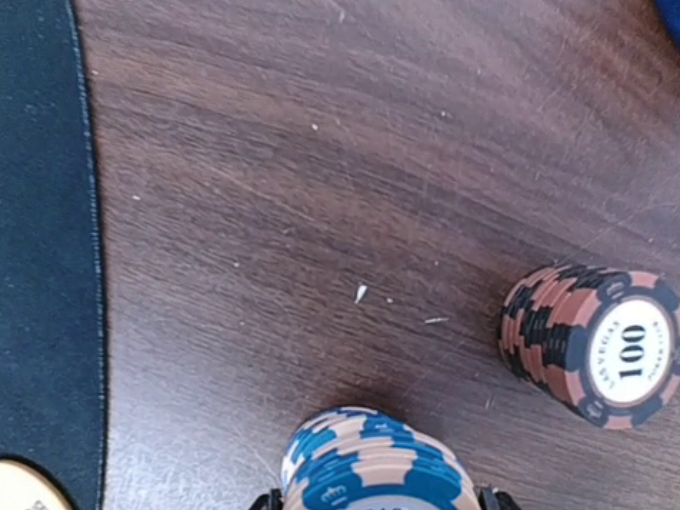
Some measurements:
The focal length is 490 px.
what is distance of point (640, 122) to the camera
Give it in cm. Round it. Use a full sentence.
Looking through the camera, point (640, 122) is about 14 centimeters away.
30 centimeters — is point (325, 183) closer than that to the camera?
Yes.
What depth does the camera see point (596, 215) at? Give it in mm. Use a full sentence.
Along the camera's viewing axis, point (596, 215) is 141 millimeters out.
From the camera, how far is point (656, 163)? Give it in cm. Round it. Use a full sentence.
Seen from the camera, point (656, 163) lies at a depth of 14 centimeters.
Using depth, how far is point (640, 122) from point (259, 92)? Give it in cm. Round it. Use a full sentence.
A string stretched from point (640, 122) to point (259, 92) would measure 13 centimeters.
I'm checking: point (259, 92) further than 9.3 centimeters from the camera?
Yes.
